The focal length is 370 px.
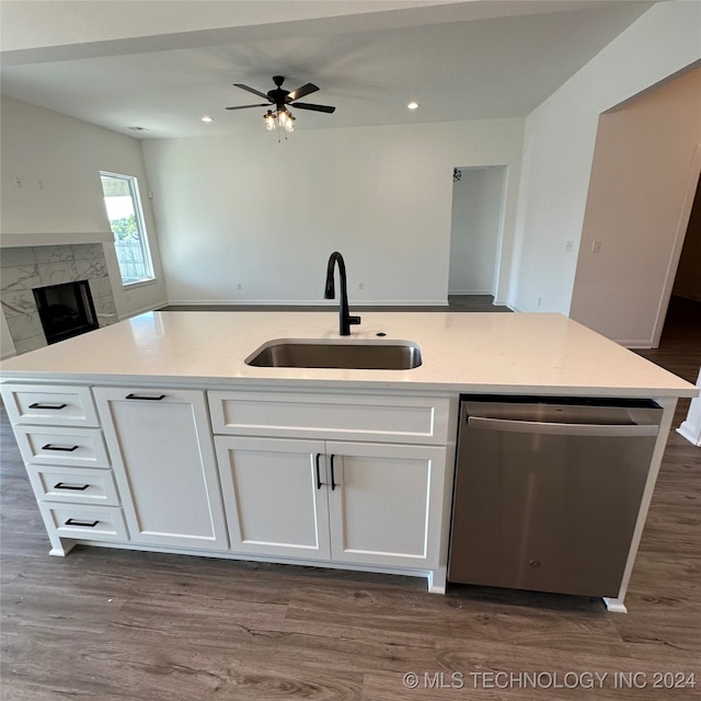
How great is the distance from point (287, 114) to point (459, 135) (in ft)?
9.75

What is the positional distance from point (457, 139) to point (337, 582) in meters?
6.13

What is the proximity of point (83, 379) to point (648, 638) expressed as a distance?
2194 millimetres

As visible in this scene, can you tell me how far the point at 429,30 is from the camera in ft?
9.59

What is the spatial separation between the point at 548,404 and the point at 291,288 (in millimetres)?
5989

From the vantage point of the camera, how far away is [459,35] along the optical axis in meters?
3.03

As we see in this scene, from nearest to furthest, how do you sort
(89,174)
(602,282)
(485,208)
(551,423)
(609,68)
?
1. (551,423)
2. (609,68)
3. (602,282)
4. (89,174)
5. (485,208)

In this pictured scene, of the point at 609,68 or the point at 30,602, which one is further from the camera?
the point at 609,68

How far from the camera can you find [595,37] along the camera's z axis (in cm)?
315

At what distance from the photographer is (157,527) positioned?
156 centimetres

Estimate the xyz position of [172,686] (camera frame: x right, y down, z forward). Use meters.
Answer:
(-0.57, 1.08, 1.19)

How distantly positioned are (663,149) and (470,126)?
9.19 ft

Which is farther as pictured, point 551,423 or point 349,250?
point 349,250

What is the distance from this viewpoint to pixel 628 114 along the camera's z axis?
11.4 feet

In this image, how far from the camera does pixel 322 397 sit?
126 centimetres

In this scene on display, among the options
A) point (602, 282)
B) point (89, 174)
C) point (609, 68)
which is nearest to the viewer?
point (609, 68)

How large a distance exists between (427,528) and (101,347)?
5.02 feet

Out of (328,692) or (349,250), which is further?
(349,250)

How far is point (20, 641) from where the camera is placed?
1.35 meters

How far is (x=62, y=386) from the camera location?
1.39 metres

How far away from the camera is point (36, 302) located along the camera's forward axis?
14.8 feet

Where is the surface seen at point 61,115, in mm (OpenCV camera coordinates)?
(-3737, -3042, 4805)

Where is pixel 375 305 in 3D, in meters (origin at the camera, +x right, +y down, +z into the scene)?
(0.44, -0.80, 6.55)
